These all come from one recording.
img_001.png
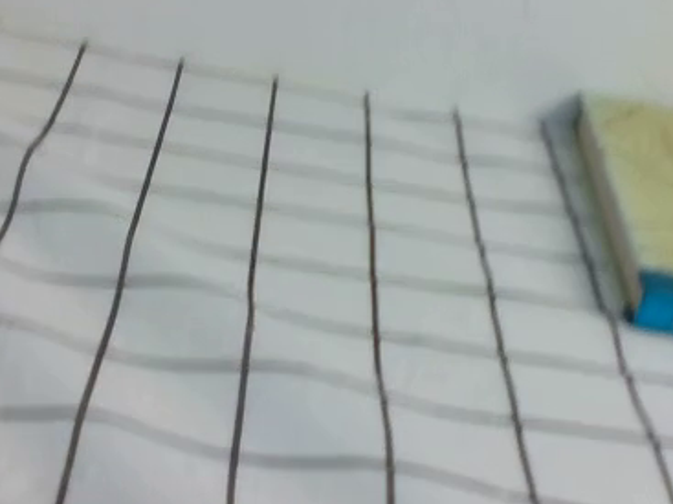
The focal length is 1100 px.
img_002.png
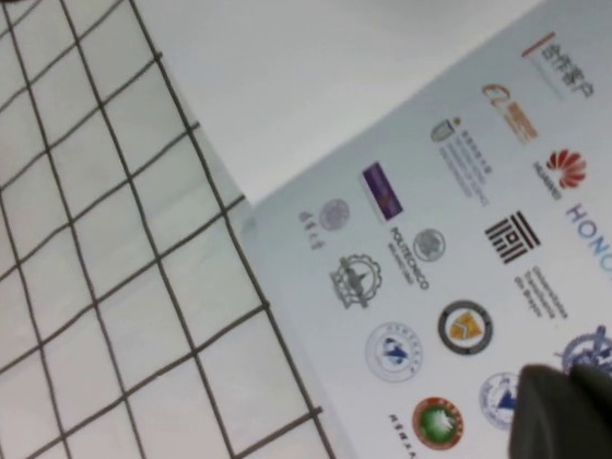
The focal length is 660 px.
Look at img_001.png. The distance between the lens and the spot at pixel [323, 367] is 38.8 cm.
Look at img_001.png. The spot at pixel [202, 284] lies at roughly 40.5 cm from the camera.
